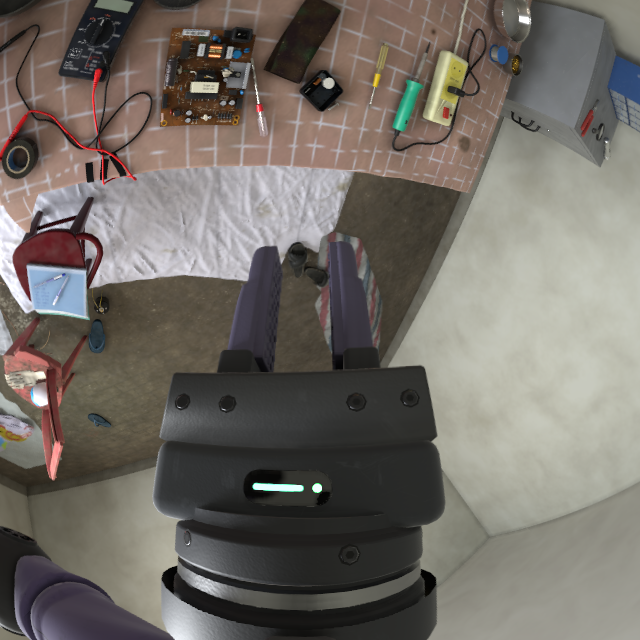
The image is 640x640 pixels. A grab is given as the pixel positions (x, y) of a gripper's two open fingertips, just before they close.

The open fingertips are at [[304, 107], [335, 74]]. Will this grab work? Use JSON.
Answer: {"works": true}

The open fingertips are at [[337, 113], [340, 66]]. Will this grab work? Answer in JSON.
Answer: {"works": false, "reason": "slips"}

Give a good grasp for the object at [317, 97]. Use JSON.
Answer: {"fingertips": [[303, 106], [336, 75]]}

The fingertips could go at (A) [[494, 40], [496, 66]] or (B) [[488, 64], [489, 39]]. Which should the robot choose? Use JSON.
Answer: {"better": "A", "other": "slips"}

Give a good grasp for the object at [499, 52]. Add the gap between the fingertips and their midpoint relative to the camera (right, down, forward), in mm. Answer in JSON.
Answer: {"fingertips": [[495, 65], [496, 41]], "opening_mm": 70, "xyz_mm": [430, -651, 400]}

